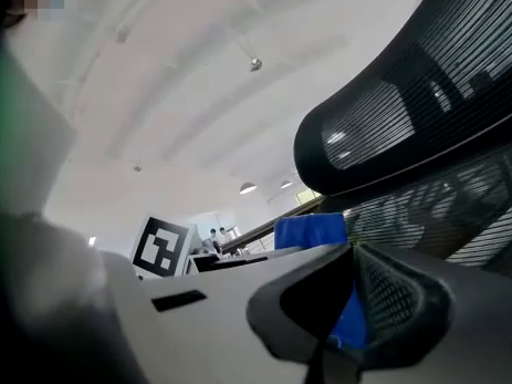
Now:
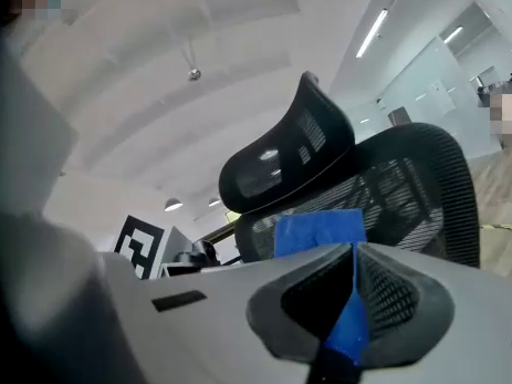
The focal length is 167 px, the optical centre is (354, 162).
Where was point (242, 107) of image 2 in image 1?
[306, 93]
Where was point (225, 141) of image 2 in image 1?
[293, 127]
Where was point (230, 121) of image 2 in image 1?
[296, 107]
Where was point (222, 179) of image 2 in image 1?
[300, 142]
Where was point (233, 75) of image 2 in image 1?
[294, 62]
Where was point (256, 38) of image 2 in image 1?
[309, 21]
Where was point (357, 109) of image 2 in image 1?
hidden
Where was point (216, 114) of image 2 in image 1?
[282, 102]
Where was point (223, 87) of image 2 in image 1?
[286, 75]
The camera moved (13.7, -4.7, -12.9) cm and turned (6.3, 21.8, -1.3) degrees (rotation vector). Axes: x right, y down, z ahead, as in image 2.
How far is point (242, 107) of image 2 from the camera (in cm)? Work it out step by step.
In image 1: (306, 93)
Lens distortion: too large to triangulate
Depth by eye ~ 367.0 cm
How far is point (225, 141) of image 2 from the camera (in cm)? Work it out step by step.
In image 1: (293, 127)
Lens distortion: too large to triangulate
Depth by eye ~ 424.8 cm
